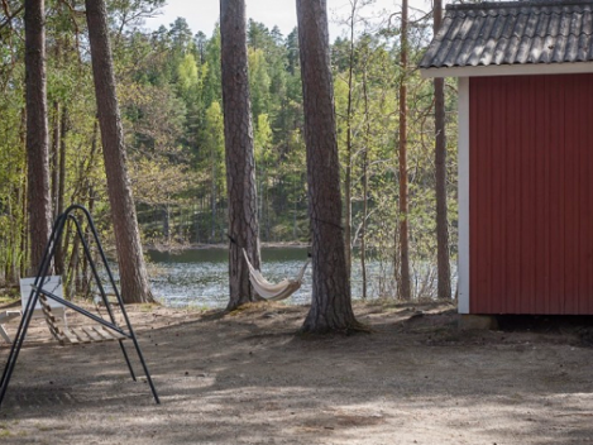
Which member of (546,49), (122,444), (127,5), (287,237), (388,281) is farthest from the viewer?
(287,237)

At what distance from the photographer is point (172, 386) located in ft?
24.2

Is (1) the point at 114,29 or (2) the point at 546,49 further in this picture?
(1) the point at 114,29

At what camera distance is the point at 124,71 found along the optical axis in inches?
911

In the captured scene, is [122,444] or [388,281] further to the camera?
[388,281]

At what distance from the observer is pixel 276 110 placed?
5838cm

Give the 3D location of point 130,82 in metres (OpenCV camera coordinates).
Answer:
(-4.19, -3.54, 23.95)

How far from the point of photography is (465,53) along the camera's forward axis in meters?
9.59

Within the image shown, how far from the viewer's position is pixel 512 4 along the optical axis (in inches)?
423

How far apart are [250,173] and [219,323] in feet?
7.05

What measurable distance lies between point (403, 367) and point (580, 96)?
3.50 m

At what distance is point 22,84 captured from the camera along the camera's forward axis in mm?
17227

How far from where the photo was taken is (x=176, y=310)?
13.2 meters

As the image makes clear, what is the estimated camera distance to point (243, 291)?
12366 mm

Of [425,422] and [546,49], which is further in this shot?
[546,49]

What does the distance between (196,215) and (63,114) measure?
3173 cm

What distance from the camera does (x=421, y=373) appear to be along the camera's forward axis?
791 cm

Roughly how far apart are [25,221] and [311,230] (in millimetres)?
14330

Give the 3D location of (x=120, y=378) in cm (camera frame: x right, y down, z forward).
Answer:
(-144, 128, 778)

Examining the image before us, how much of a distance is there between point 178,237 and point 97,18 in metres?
13.3

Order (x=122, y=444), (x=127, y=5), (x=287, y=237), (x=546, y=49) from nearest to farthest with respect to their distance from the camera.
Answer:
(x=122, y=444) → (x=546, y=49) → (x=127, y=5) → (x=287, y=237)

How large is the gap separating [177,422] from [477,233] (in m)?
4.80

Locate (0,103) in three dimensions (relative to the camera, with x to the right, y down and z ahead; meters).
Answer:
(-5.78, -2.34, 18.60)
